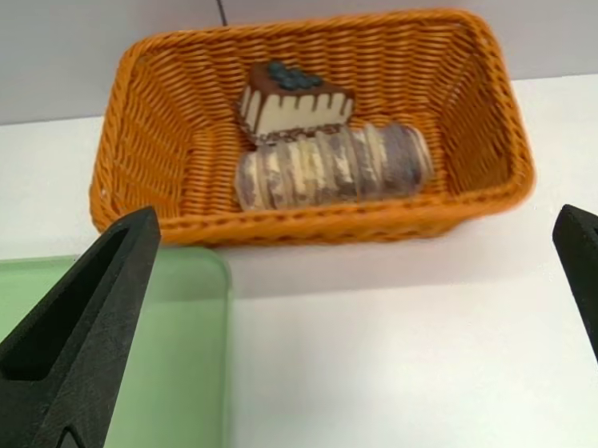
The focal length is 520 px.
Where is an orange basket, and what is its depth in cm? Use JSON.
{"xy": [418, 56], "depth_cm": 43.7}
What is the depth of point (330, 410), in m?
0.35
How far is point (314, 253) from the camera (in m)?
0.41
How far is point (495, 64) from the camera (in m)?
0.39
